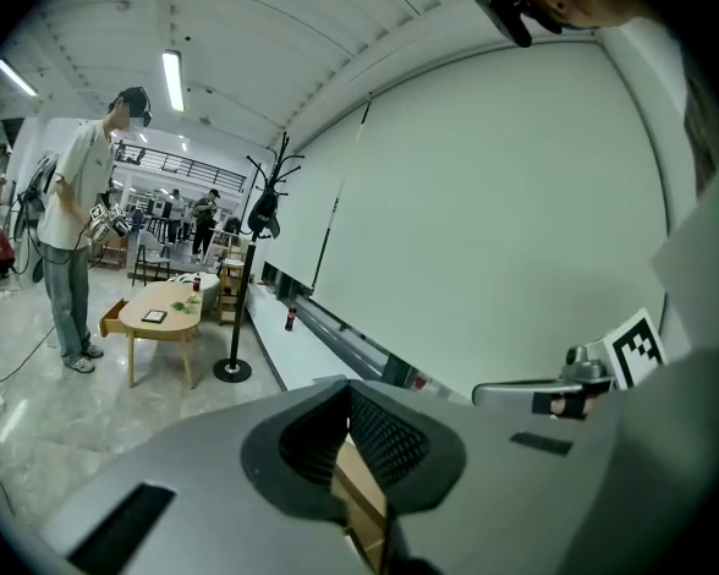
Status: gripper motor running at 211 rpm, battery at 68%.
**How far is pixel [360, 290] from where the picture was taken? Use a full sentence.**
Seen from the camera, pixel [360, 290] lies at a depth of 102.9 cm.

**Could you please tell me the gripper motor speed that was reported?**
211 rpm

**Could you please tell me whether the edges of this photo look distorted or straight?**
The photo has strong fisheye distortion, with straight lines looking curved and the corners darkened.

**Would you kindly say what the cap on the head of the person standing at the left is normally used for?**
It is normally worn on the head to shade the face and eyes from light.

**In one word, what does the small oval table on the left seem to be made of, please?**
Wood

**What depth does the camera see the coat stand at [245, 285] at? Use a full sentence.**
The coat stand at [245, 285] has a depth from the camera of 109.9 cm.

